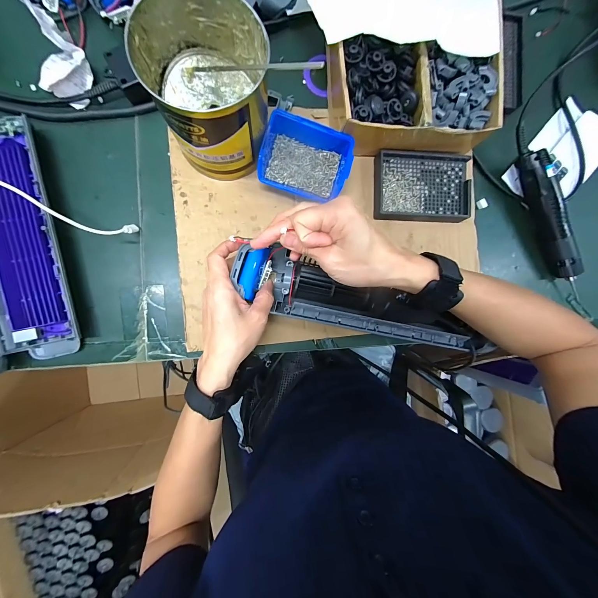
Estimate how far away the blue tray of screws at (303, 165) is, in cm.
33.5
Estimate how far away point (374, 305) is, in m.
0.277
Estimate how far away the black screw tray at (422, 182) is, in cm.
37.1
